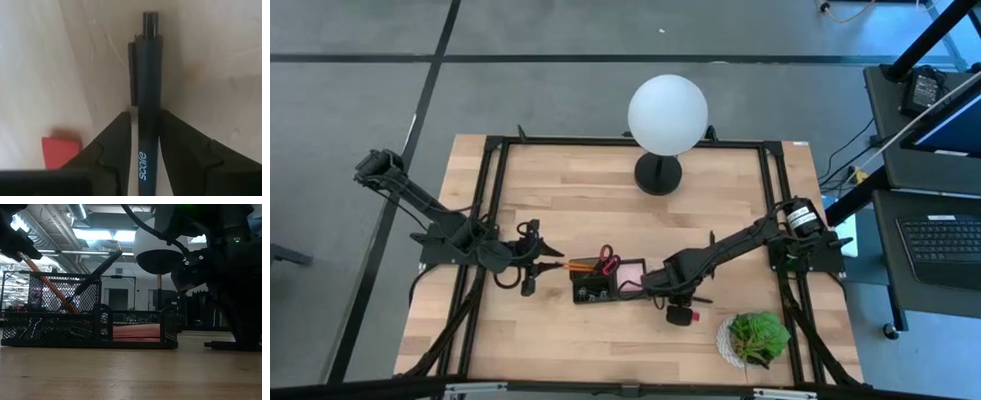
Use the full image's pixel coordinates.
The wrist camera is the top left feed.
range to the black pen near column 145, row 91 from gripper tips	2.7 centimeters
